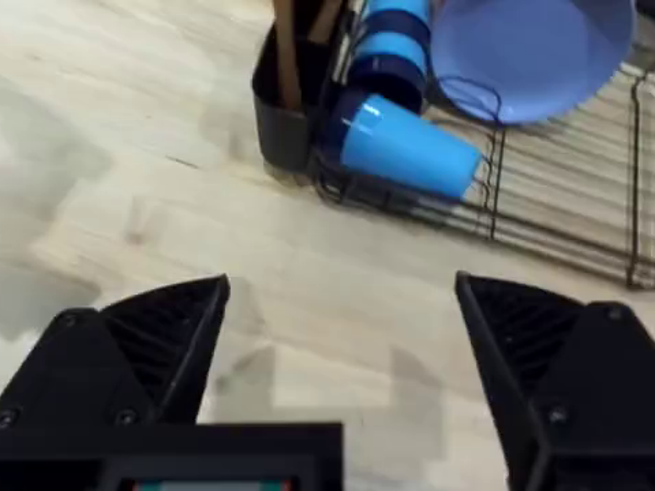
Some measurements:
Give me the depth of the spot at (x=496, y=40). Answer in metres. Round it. 0.47 m
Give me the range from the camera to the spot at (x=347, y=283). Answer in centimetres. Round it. 46 cm
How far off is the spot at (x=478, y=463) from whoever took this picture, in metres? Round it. 0.43 m
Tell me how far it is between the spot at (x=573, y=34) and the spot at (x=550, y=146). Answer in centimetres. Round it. 13 cm
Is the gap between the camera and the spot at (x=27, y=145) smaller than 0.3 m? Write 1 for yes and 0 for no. 0
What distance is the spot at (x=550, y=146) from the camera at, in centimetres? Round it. 55 cm
